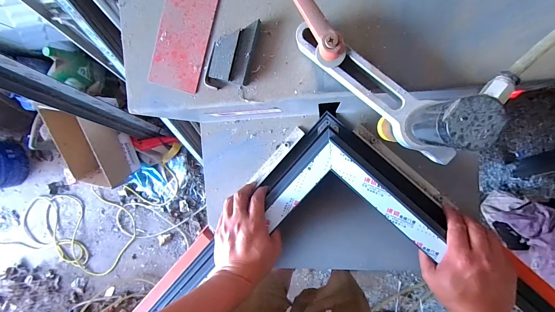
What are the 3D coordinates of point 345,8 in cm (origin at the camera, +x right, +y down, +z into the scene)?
(7.4, -16.0, 29.4)

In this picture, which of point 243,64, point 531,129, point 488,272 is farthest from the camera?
point 531,129

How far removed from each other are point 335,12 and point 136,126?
115.6 cm

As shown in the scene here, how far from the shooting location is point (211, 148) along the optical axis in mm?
541

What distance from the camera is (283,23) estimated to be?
1.002 feet

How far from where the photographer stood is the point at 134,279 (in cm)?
147.0

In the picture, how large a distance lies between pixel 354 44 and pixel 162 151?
1201 millimetres

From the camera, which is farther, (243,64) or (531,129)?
(531,129)

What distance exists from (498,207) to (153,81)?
1276 mm

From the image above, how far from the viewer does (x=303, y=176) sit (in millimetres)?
451

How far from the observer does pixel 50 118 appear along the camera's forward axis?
115.2cm

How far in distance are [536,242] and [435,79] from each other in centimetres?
97.1

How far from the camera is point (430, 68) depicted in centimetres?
28.1

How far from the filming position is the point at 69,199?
151.2 cm

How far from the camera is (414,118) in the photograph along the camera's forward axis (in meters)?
0.266

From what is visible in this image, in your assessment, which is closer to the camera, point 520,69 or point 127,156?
point 520,69

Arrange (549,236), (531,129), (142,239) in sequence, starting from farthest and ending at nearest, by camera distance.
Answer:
1. (142,239)
2. (531,129)
3. (549,236)

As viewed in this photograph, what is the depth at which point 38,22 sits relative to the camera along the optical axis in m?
1.065

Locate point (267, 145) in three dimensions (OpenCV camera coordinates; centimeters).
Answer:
(-2.0, -2.0, 52.3)

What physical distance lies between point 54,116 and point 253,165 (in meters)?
1.101

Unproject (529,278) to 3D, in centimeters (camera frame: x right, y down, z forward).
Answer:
(44.9, 21.7, 48.4)

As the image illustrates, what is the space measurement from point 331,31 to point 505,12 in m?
0.185

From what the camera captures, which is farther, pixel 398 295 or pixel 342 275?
pixel 398 295
